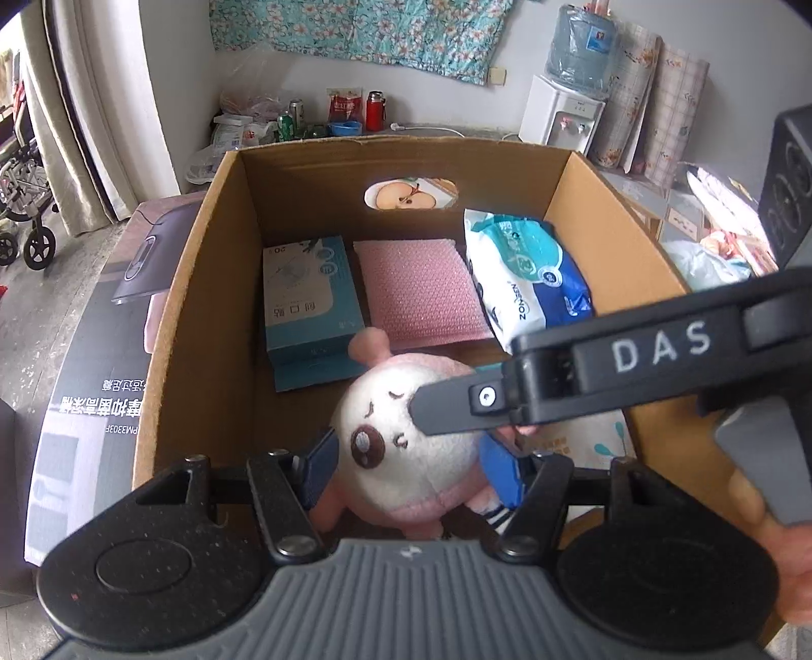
The teal carton and the cardboard box at <209, 399> differ in depth, and the closer of them is the cardboard box.
The depth of the wet wipes pack at <531, 285> is 27.6 cm.
The span of the teal carton from edge to edge is 6.8 cm.
